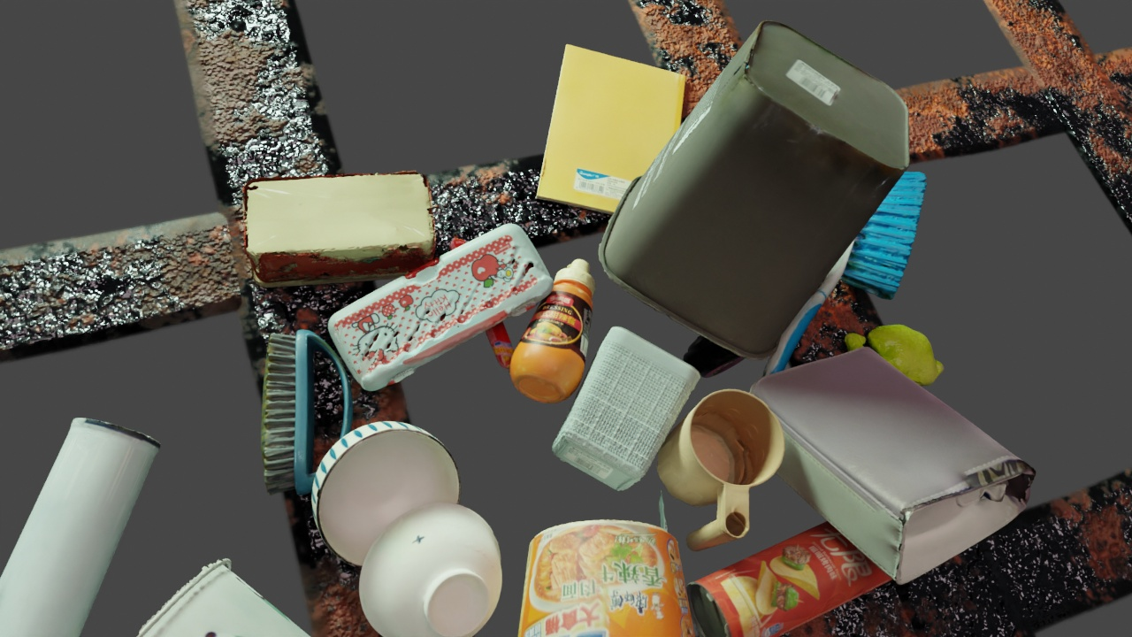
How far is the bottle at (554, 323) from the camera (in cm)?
76.4
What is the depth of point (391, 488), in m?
0.628
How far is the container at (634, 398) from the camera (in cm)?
72.3
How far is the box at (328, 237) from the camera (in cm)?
74.9
